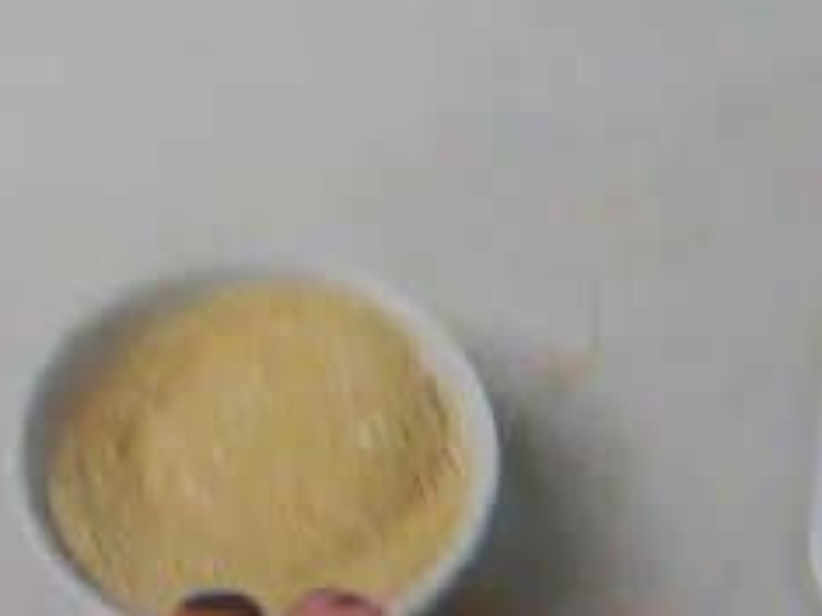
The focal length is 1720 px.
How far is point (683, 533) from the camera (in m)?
0.487
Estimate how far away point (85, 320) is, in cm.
46.8
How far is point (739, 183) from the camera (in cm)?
57.3
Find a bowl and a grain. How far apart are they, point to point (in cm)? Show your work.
Bowl: at (110, 320), depth ≈ 47.3 cm
Grain: at (257, 442), depth ≈ 45.5 cm
Gap across the image ≈ 5.1 cm
Depth gap = 47.3 - 45.5 = 1.8 cm
Straight-line distance = √(gap across the image² + depth gap²) = √(5.1² + 1.8²) = 5.4 cm
